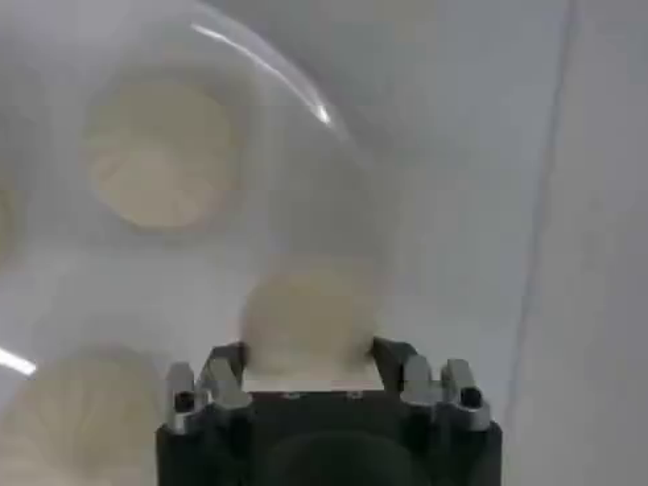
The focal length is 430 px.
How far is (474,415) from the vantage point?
0.130m

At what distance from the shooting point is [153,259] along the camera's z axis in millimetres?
235

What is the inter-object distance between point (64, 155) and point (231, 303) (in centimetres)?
12.0

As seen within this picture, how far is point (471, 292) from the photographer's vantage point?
318mm

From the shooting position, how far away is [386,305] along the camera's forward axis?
0.292 m

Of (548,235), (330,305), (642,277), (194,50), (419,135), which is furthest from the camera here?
(642,277)

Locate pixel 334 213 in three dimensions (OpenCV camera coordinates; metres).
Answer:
(0.006, -0.018, 0.261)

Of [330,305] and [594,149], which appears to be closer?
[330,305]

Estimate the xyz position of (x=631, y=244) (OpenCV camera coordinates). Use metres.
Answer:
(0.253, 0.002, 0.371)

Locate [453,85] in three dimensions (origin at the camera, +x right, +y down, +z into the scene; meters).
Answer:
(0.089, -0.109, 0.305)

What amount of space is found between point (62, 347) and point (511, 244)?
0.997 ft

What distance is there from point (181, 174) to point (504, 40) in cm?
25.0

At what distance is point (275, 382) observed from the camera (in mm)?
194

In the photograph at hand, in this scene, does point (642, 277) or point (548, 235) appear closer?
point (548, 235)

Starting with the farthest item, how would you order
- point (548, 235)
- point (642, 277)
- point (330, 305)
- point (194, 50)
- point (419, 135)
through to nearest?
1. point (642, 277)
2. point (548, 235)
3. point (419, 135)
4. point (194, 50)
5. point (330, 305)

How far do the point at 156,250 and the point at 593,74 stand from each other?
347 millimetres

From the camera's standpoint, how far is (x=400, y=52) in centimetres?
29.0

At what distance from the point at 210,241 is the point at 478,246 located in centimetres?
19.1

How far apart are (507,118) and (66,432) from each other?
34.7 cm

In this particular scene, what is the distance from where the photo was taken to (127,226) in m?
0.229

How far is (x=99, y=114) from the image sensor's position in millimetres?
217

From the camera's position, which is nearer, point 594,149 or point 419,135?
point 419,135

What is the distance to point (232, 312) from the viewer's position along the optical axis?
25.1 cm
